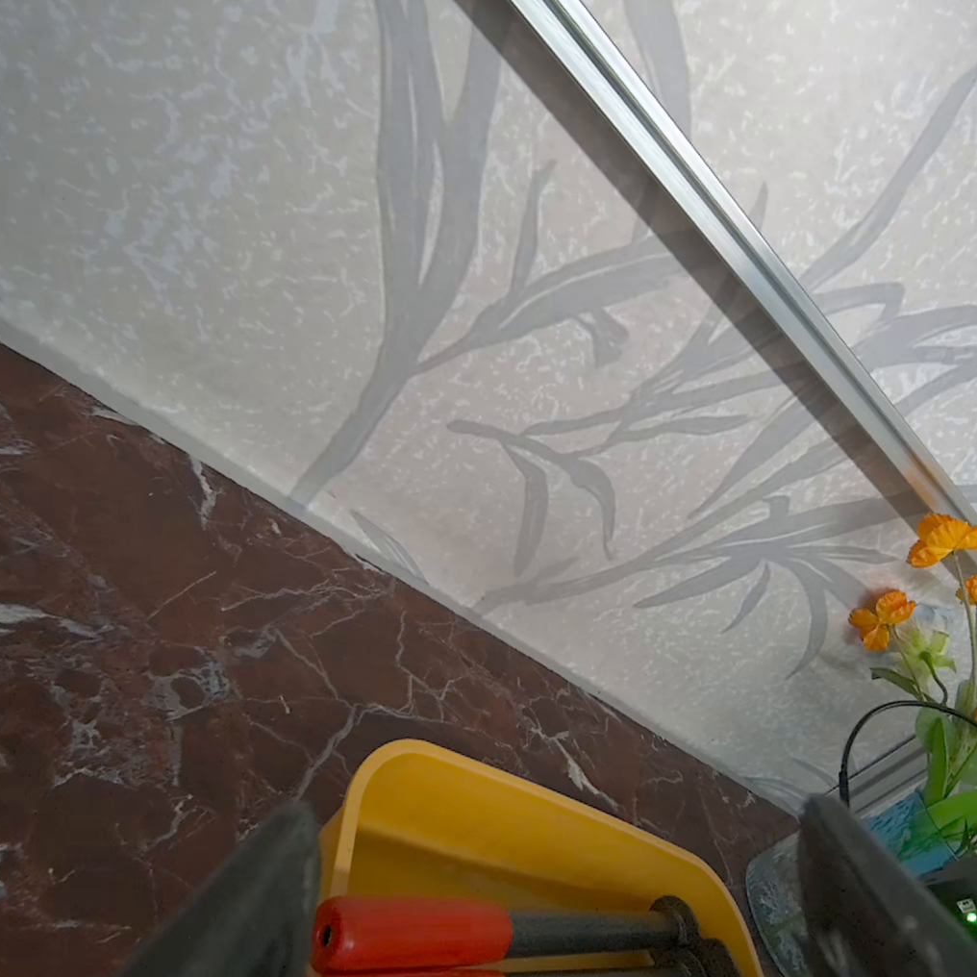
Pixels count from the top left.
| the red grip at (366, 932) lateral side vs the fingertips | left |
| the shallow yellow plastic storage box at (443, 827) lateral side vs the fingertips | left |
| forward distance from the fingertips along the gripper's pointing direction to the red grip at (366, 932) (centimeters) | 8.9 |
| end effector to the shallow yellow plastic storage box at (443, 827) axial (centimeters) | 20.5 |
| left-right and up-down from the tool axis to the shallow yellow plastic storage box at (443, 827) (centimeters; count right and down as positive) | [-7.2, 28.5] |
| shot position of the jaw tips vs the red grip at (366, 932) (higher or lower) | higher |
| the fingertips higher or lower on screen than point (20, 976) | higher |
